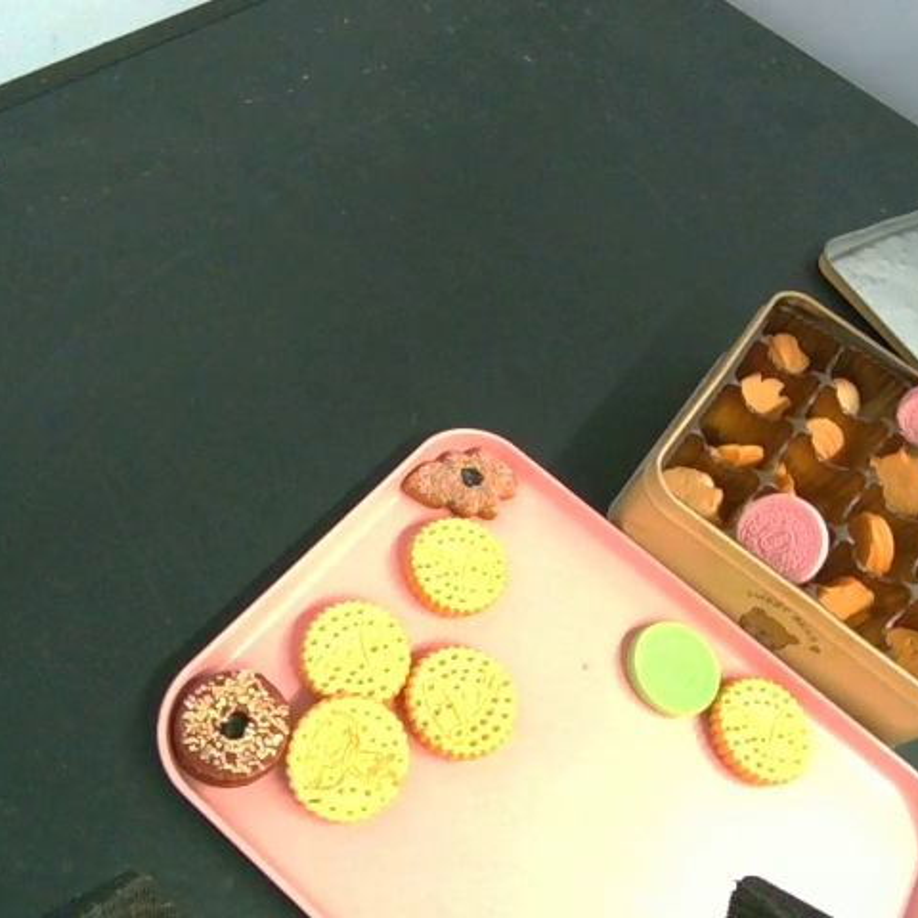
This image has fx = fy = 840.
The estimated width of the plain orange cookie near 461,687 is 4.8 centimetres.
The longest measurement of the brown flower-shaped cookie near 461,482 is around 5.5 centimetres.
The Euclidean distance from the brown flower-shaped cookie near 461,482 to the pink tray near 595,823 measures 16.1 centimetres.
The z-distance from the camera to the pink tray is 34.6 centimetres.
